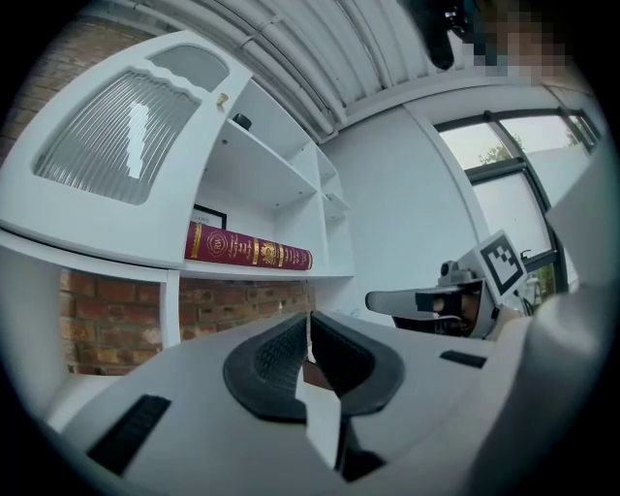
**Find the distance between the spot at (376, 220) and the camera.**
Roughly 102.5 cm from the viewpoint.

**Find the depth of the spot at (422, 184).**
The depth is 89.3 cm.

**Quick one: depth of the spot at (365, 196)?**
I'd say 109.5 cm.

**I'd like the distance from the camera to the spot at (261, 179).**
I'd estimate 45.3 cm.

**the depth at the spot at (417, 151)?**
Somewhere near 93.6 cm.

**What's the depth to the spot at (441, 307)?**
The spot at (441, 307) sits about 11.0 cm away.

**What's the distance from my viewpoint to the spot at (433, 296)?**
About 11.4 cm.

